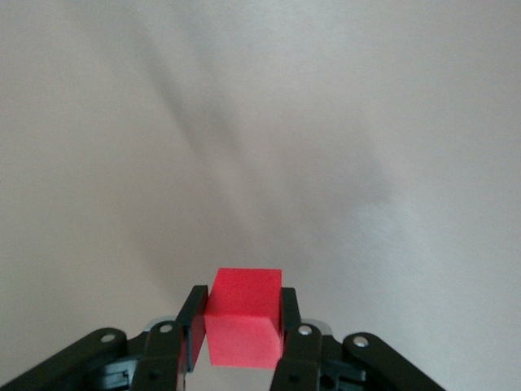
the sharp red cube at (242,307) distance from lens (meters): 0.138
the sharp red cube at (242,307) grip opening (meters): 0.032
